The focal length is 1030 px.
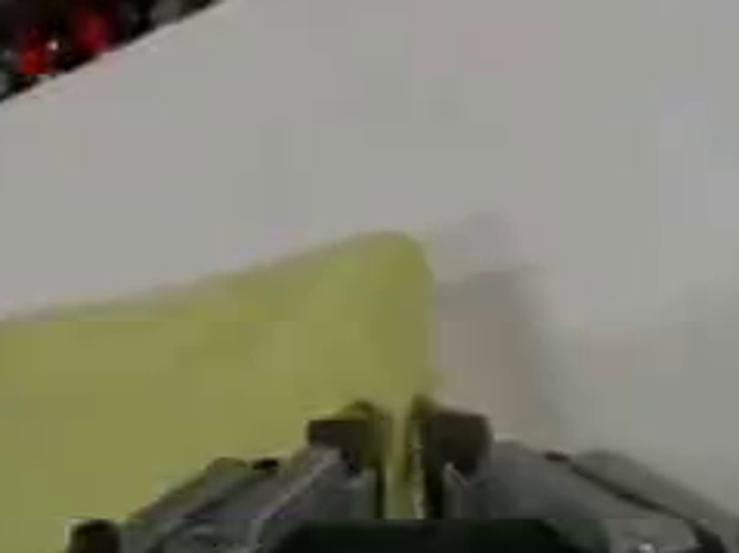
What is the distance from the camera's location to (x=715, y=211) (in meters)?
0.268

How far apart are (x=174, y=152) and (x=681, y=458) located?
0.835ft

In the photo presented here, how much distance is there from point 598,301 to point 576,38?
0.124 metres

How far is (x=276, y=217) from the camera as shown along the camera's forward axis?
1.157 ft

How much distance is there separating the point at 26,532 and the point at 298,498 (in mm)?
149

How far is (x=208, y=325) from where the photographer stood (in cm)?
30.4

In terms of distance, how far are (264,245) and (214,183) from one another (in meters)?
0.053

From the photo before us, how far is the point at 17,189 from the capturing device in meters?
0.449

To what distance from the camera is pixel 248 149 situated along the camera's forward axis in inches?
15.33

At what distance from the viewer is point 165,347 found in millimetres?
306

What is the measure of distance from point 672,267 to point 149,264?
0.187 meters

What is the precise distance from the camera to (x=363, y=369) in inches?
10.55

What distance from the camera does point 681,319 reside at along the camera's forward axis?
24.9cm

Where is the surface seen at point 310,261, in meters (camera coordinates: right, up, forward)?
(-0.017, 0.005, 0.303)

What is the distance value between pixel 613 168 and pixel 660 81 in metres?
0.039

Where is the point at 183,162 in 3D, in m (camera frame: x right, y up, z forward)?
(-0.074, 0.045, 0.404)

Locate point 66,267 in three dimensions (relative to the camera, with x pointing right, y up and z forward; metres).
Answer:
(-0.115, 0.004, 0.387)

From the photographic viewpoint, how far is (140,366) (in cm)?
30.5
